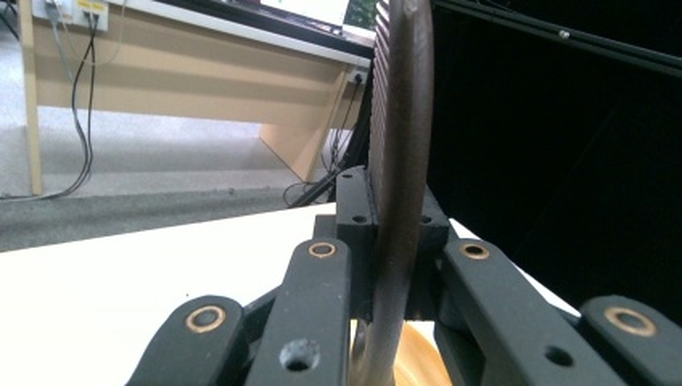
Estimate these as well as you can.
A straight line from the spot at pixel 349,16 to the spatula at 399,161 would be 85.0 inches long.
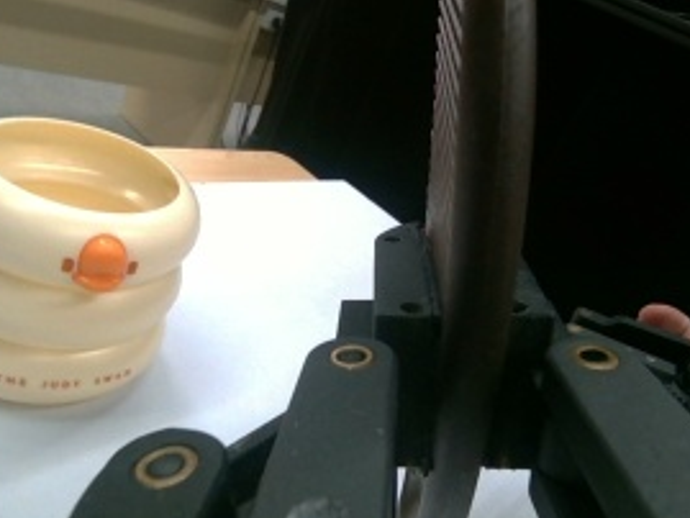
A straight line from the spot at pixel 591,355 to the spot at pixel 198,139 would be 77.7 inches long.
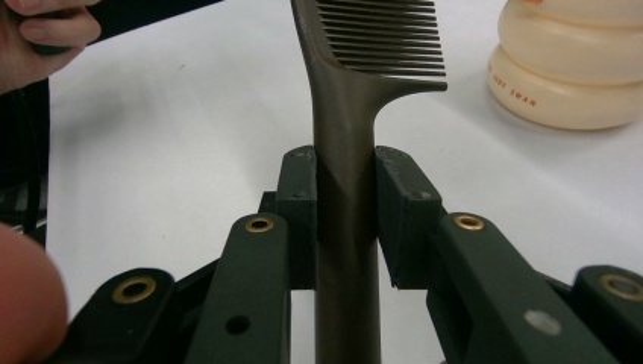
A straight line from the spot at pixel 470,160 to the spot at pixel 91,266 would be 9.3 inches long.
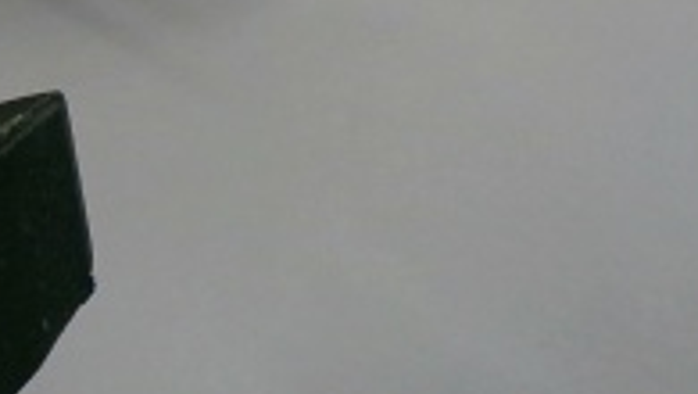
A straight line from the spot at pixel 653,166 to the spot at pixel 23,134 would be 6.6 inches long.
